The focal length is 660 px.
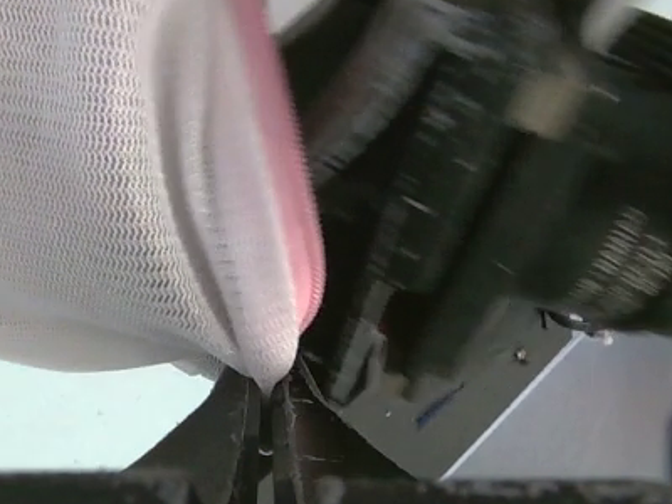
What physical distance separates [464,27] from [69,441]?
9.40 inches

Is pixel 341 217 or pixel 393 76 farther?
pixel 341 217

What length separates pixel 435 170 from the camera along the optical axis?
11.0cm

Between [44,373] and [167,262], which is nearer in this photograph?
[167,262]

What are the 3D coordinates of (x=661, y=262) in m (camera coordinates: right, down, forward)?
(0.063, 0.002, 0.133)

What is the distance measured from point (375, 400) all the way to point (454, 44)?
0.32 metres

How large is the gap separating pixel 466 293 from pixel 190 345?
54 mm

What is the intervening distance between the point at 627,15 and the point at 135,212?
0.271ft

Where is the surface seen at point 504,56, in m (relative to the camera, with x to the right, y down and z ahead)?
(0.024, -0.028, 0.097)

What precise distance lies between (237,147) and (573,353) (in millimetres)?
501

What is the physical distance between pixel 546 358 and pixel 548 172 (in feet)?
1.43

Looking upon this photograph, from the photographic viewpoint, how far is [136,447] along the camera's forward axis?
287 mm

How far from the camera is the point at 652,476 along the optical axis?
785mm

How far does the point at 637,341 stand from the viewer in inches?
25.10

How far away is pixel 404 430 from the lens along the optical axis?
42.0 cm

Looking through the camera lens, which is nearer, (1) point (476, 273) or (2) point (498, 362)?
(1) point (476, 273)

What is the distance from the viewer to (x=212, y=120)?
10.9 centimetres

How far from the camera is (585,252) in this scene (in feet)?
0.43

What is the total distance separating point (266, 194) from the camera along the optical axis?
0.362ft

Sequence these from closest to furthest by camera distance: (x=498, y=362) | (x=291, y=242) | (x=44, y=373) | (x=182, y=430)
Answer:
(x=182, y=430) → (x=291, y=242) → (x=44, y=373) → (x=498, y=362)

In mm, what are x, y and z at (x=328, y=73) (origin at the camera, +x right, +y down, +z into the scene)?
(-2, -43, 161)

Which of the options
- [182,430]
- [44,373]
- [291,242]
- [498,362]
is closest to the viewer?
[182,430]

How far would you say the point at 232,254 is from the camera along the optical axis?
11.1 centimetres
